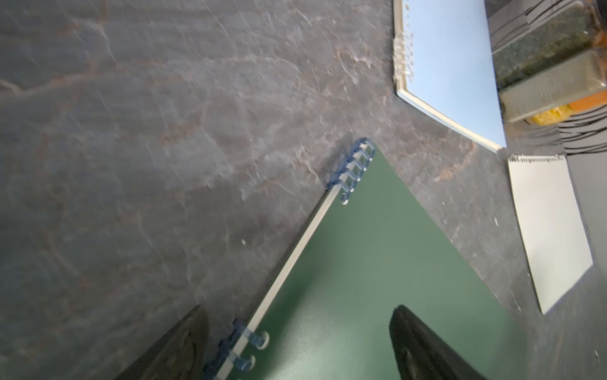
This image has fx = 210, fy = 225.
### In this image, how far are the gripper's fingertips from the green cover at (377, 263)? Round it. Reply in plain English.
My estimate: 8 centimeters.

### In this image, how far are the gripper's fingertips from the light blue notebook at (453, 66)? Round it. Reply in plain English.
My estimate: 29 centimeters.

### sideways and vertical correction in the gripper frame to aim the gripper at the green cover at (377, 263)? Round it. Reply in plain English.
Move the gripper 5 centimeters right and 2 centimeters down.

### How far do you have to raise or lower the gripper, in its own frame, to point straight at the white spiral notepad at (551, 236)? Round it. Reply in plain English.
Shift 10 centimeters down.

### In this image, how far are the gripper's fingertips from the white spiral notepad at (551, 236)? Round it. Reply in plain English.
My estimate: 42 centimeters.

